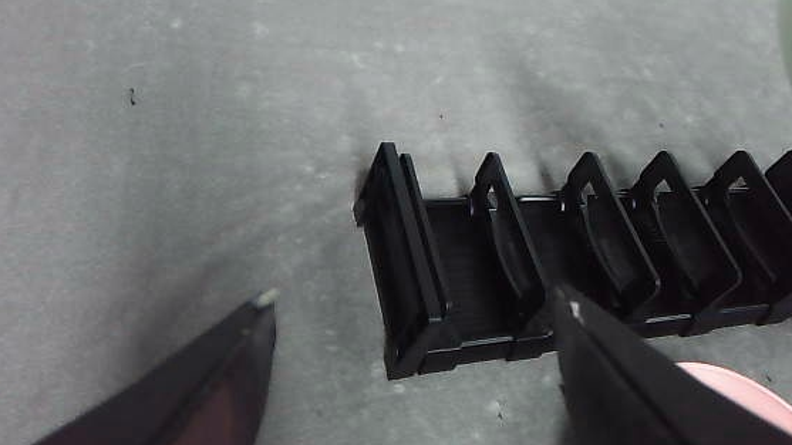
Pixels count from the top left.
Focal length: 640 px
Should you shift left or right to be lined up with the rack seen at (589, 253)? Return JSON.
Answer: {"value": "right"}
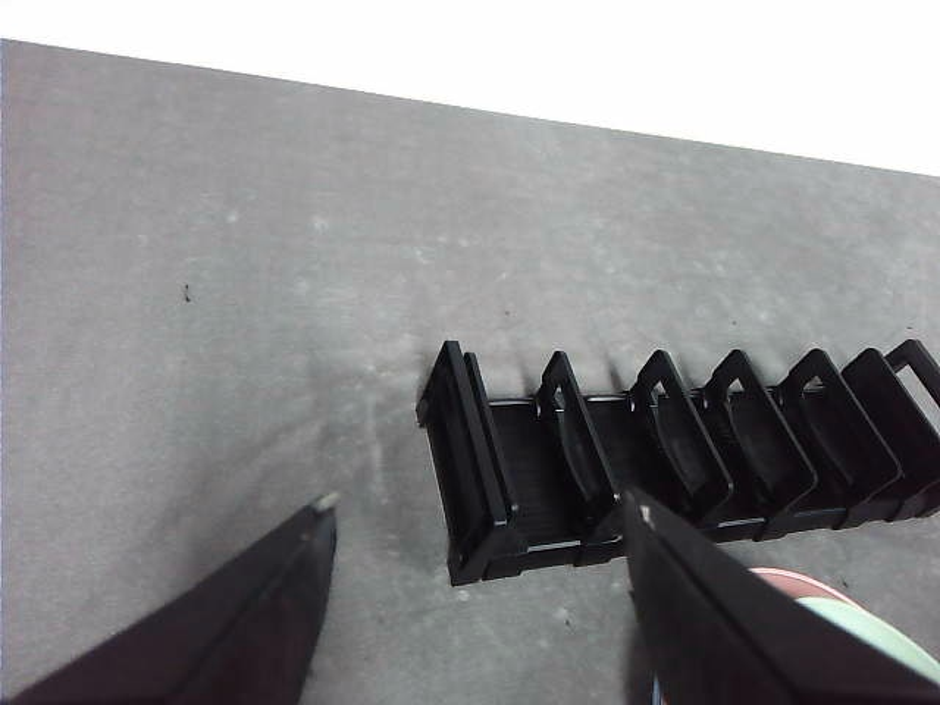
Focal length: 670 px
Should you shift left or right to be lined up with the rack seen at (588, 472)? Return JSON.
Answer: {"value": "right"}
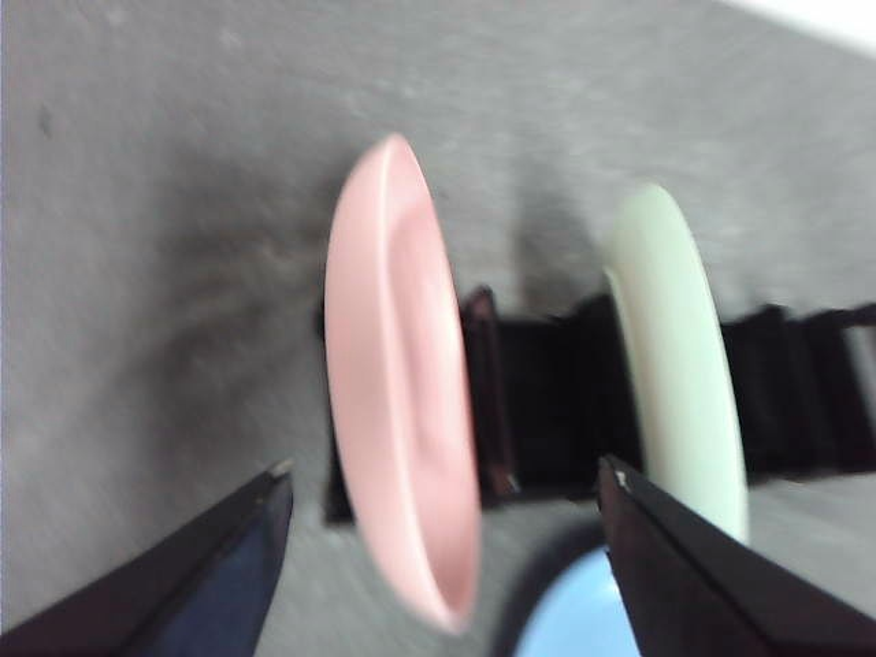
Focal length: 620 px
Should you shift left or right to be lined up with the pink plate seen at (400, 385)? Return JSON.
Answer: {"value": "left"}
